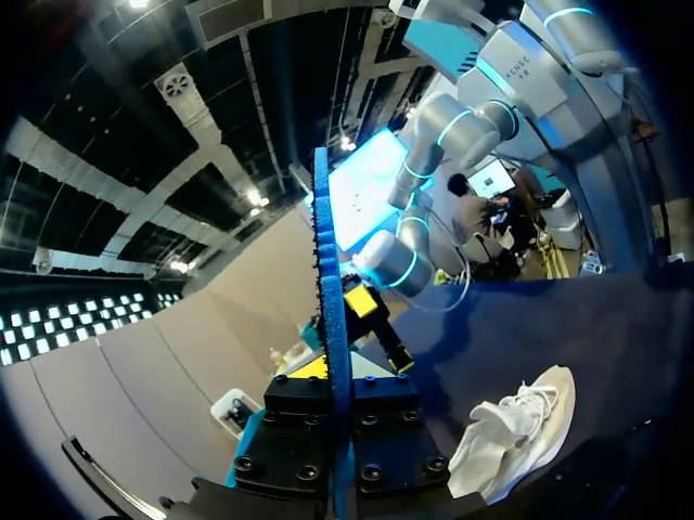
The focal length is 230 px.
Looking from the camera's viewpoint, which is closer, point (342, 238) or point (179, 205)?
point (342, 238)

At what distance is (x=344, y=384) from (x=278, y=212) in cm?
669.6

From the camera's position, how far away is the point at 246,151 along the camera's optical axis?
162.55 inches

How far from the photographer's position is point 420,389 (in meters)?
0.498

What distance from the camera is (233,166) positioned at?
417.0 centimetres

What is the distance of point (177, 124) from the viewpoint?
2.419 meters

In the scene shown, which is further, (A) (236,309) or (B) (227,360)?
(A) (236,309)

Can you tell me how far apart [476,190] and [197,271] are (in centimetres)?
727.4

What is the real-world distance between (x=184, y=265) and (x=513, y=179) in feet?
24.830

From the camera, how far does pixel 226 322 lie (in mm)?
2437

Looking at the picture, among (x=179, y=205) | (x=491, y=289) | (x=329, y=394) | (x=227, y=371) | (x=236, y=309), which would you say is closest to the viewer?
(x=329, y=394)

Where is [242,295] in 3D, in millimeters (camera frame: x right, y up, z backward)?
(-1173, -342, -2431)

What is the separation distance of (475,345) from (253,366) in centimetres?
257.3

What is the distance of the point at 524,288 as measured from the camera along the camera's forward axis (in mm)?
513

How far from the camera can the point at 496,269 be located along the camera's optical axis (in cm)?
189.9

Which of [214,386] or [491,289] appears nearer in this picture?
[491,289]

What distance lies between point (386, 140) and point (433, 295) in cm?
140.0

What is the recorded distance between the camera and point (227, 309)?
7.983 feet

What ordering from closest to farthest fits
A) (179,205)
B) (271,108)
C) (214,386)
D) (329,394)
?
(329,394) → (214,386) → (271,108) → (179,205)

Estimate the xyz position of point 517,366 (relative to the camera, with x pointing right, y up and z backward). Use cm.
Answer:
(34.6, -20.3, -32.8)

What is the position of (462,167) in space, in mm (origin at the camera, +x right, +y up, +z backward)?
(258, 215, -423)

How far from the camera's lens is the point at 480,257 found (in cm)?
189.8

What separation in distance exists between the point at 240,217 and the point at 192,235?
145.3 centimetres
